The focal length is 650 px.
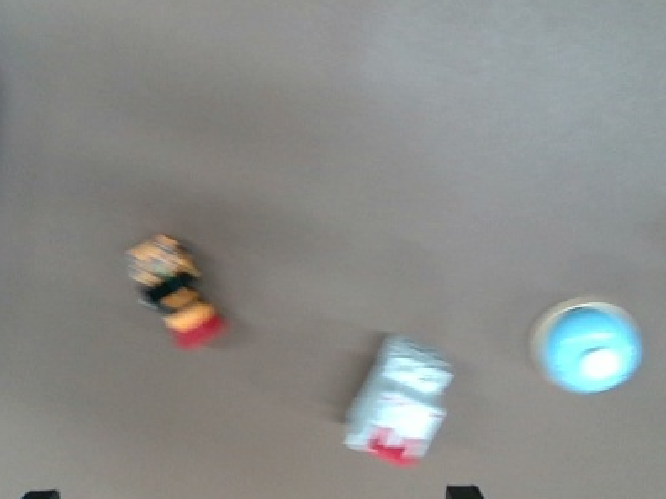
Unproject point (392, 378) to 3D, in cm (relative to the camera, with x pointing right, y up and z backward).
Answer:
(3.9, -8.5, -42.9)

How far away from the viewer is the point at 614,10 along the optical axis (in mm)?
406

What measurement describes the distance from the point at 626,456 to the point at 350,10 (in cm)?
37.2

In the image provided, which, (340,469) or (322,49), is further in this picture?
(340,469)

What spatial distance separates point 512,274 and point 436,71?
14.7cm

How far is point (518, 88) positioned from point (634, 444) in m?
0.27

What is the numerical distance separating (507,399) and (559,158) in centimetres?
17.6

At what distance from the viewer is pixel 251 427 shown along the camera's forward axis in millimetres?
495

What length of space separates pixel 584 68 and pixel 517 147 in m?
0.06

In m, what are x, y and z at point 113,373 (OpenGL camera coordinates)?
(-0.169, -0.096, -0.489)

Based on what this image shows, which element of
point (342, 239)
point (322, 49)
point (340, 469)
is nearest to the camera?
point (322, 49)

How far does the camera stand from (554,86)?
0.42 m

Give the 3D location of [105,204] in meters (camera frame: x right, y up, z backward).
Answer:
(-0.162, 0.032, -0.453)

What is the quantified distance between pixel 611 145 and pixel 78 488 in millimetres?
478

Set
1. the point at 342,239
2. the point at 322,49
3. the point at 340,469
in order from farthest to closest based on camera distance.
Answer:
the point at 340,469 > the point at 342,239 > the point at 322,49

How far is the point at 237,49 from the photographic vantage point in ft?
1.39

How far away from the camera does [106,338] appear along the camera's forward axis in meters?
0.48

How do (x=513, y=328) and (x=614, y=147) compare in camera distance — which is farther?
(x=513, y=328)

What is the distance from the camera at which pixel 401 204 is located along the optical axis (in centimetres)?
44.4

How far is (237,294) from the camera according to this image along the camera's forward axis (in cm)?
46.7

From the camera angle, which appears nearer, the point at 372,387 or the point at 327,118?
the point at 327,118

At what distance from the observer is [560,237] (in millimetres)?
445

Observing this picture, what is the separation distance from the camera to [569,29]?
0.41 metres
